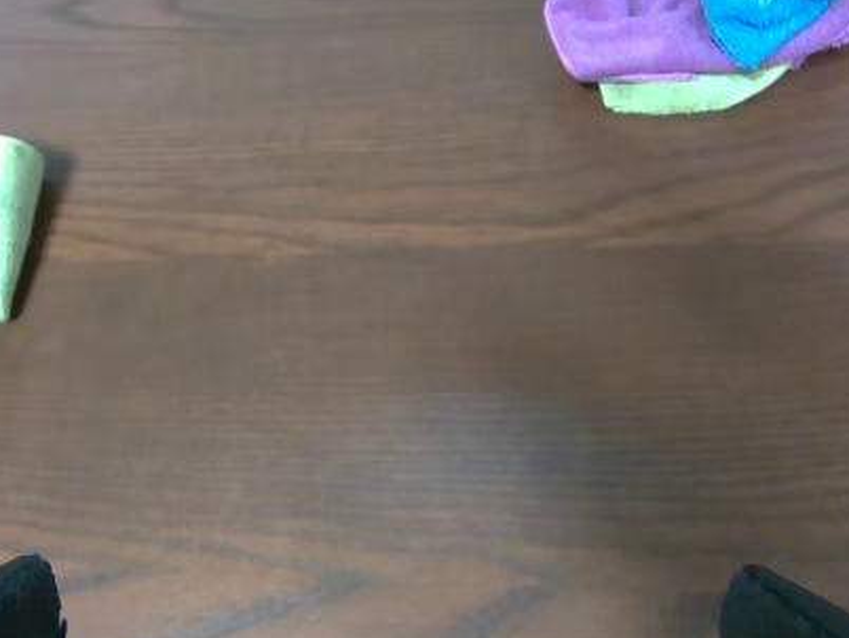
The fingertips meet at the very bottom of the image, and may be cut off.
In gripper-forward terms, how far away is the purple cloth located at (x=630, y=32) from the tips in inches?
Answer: about 14.2 inches
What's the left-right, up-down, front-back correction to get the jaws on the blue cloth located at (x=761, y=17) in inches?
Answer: right: 7.8 inches, up: 3.5 inches, forward: 13.1 inches
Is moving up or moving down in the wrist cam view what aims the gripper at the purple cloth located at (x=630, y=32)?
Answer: up
